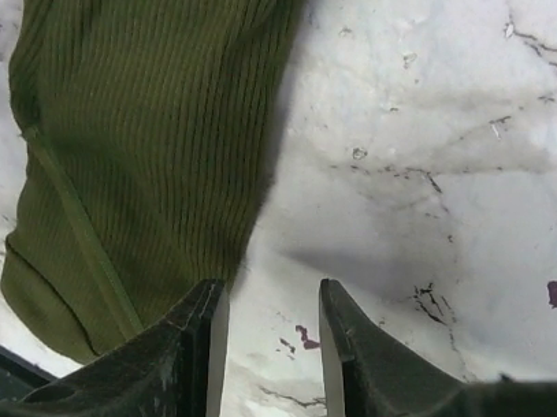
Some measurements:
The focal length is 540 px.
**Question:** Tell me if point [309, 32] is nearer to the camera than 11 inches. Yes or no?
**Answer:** Yes

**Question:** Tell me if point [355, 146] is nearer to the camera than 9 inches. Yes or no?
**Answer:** Yes

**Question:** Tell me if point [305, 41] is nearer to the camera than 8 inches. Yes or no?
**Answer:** Yes

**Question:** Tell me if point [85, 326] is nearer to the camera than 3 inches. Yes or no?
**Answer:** No

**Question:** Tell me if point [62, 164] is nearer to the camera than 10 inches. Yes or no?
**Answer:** Yes

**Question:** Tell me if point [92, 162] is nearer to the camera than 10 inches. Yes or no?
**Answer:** Yes

